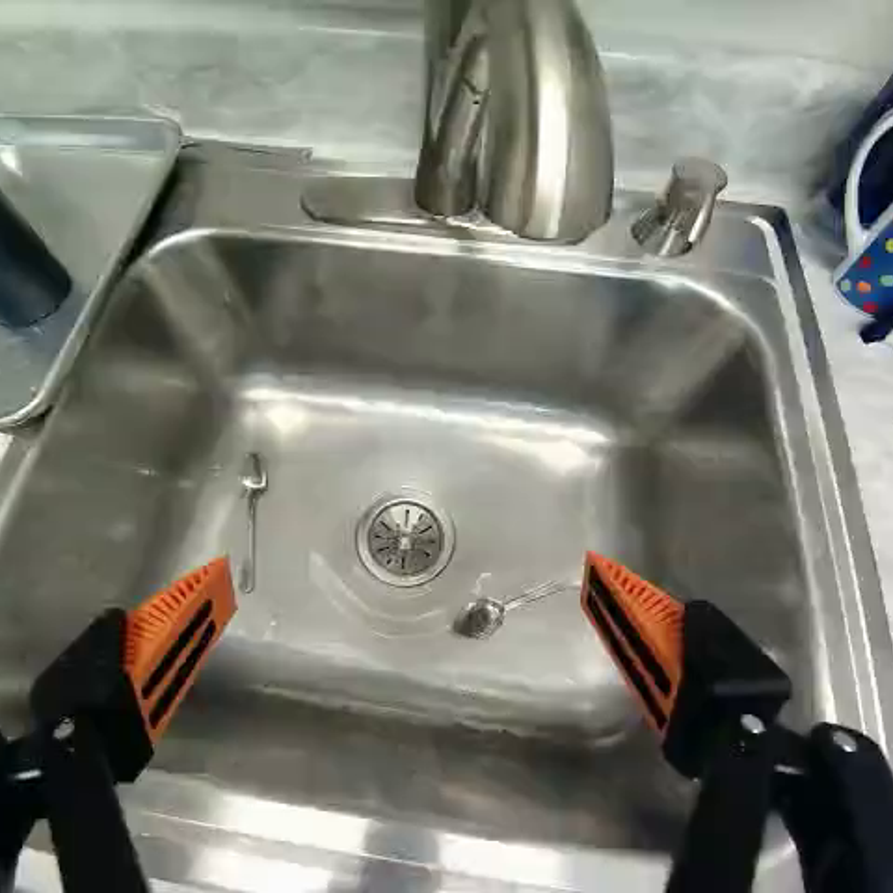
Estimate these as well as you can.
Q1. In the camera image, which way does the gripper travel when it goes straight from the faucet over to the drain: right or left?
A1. Left.

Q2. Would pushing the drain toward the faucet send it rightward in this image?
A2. Yes.

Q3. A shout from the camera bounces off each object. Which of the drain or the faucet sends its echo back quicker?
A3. The faucet.

